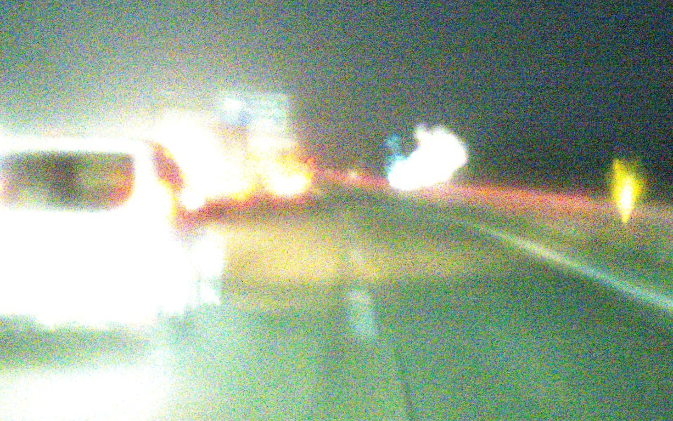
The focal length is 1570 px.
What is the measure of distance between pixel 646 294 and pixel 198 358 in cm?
1016

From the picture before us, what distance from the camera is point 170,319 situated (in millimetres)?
11529

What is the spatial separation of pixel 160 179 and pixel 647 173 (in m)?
16.3

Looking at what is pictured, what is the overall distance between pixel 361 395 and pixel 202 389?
113 centimetres

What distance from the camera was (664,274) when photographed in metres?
22.6

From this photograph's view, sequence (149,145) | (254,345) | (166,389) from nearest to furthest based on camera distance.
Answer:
1. (166,389)
2. (149,145)
3. (254,345)

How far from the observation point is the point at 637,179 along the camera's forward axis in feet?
88.3

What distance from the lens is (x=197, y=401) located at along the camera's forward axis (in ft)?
35.3

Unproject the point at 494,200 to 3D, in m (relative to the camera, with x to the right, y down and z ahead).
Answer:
(7.84, -0.51, 77.78)

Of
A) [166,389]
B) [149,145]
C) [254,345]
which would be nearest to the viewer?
[166,389]

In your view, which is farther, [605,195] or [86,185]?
[605,195]

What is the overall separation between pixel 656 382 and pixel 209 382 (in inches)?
132

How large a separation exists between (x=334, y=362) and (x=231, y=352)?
3.73 ft

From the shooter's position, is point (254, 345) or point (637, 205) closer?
point (254, 345)

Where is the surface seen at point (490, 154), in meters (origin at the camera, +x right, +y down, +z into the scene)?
(7.58, -2.77, 77.48)

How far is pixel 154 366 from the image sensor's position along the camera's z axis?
36.2ft

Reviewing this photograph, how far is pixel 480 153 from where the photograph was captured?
77.6 metres

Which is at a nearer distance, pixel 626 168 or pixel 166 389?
pixel 166 389

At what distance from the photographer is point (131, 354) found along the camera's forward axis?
11.3 m

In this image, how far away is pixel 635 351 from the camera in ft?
45.8

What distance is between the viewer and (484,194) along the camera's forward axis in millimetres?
77754

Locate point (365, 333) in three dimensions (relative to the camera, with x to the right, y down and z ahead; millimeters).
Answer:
(269, 1142, 14722)

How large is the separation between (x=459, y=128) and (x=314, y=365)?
65.8 metres
